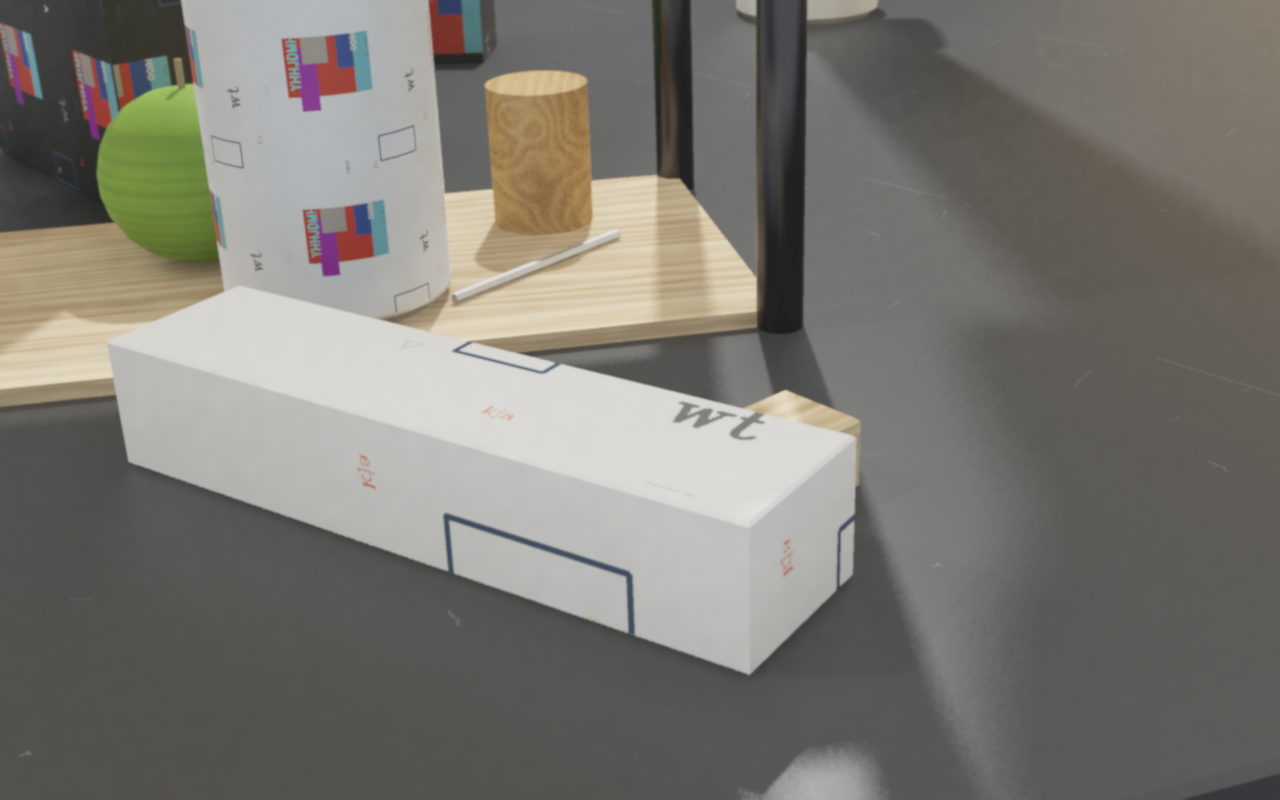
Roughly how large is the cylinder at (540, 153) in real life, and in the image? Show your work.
Real size ≈ 6.0 cm
Endpoints: (535, 71), (546, 234)
Apparent size = √((546 − 535)² + (234 − 71)²) = 163 px
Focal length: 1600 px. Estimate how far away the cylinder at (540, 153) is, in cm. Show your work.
Distance from the camera = focal length × real size / apparent size = 1600 × 6.0 / 163 = 58.9 cm
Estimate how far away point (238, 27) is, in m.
0.46
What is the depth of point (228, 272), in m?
0.51
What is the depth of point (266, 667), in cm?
34.6
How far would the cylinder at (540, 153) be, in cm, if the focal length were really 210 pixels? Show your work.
Distance from the camera = focal length × real size / apparent size = 210 × 6.0 / 163 = 7.7 cm
